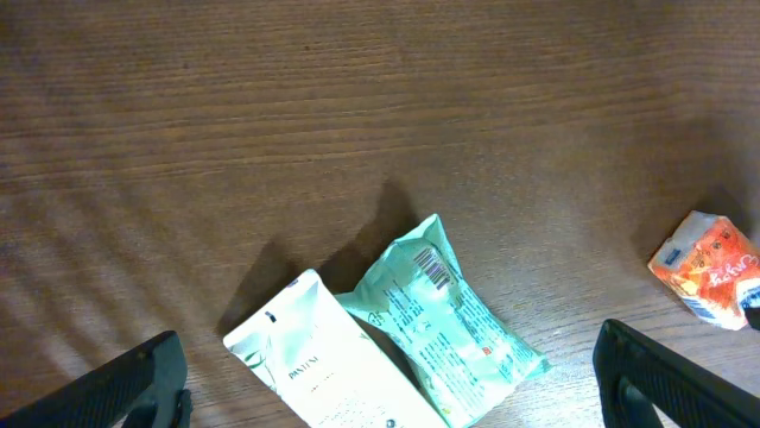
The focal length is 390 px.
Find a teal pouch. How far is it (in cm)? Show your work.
Pixel: (412, 297)
Edges: (383, 252), (499, 403)
Size in the image = √((499 − 383)² + (403 − 252)²) = 190 px
Actual size ≈ 11.2 cm
Depth = focal length × actual size ÷ size in the image = 390 × 11.2 ÷ 190 = 23.0 cm
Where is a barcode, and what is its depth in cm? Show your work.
Pixel: (429, 262)
Edges: (422, 252), (447, 284)
Size in the image = √((447 − 422)² + (284 − 252)²) = 41 px
Actual size ≈ 2.3 cm
Depth = focal length × actual size ÷ size in the image = 390 × 2.3 ÷ 41 = 21.9 cm
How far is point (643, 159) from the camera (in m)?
0.261
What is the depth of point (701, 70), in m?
0.257
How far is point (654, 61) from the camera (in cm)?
25.1
